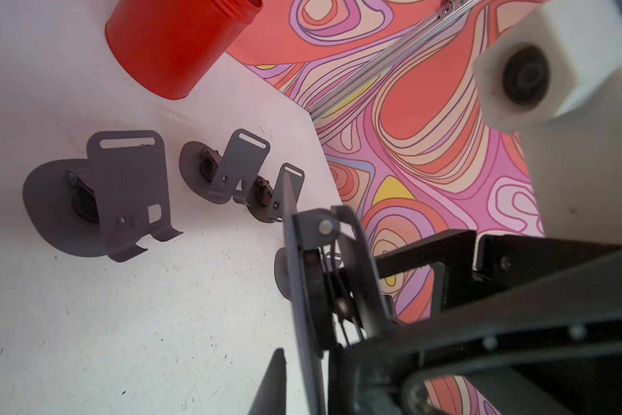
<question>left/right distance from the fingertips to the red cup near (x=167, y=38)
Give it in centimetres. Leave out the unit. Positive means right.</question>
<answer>-14.1</answer>
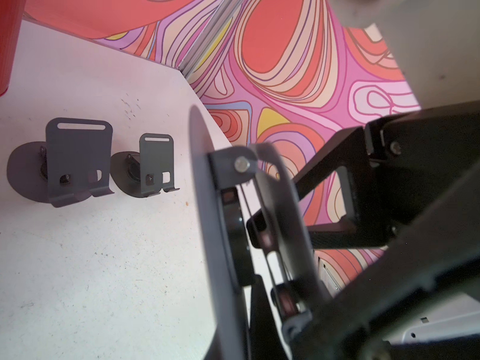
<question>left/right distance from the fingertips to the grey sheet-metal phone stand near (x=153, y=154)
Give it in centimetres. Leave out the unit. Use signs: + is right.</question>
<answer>-12.1</answer>
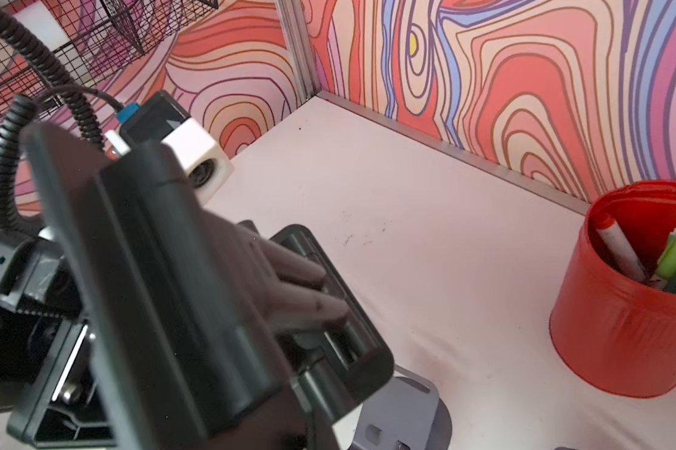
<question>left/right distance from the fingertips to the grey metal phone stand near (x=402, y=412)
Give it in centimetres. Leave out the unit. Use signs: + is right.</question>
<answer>9.5</answer>
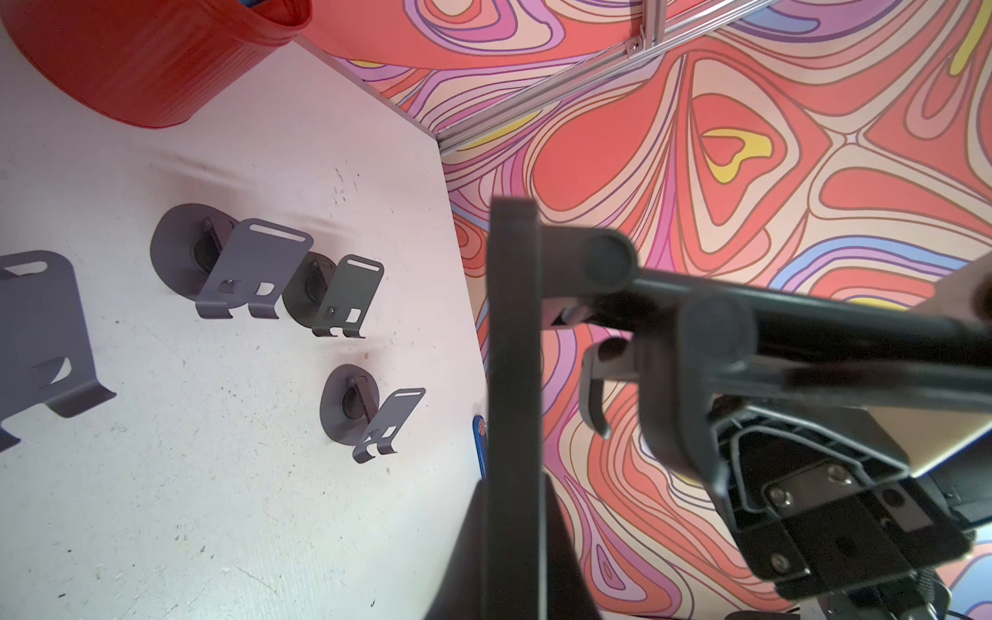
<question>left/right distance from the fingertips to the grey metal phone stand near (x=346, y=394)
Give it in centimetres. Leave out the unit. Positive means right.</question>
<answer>-17.2</answer>
